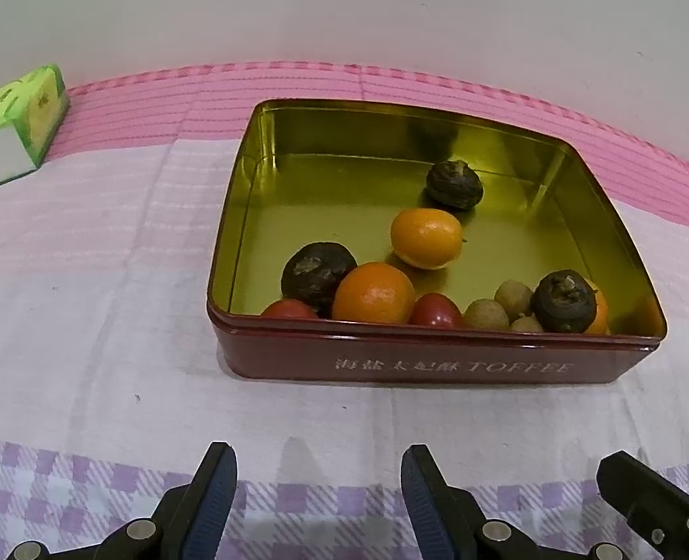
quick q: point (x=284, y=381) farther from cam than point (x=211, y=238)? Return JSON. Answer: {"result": false}
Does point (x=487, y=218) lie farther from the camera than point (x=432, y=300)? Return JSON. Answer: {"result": true}
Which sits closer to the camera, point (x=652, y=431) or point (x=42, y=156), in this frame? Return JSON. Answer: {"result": "point (x=652, y=431)"}
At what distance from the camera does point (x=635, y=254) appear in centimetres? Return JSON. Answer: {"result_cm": 19.8}
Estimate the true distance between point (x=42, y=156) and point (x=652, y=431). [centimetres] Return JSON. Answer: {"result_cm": 52.6}
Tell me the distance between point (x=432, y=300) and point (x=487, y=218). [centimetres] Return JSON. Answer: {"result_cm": 11.3}
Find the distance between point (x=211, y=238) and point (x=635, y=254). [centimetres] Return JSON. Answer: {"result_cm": 25.9}
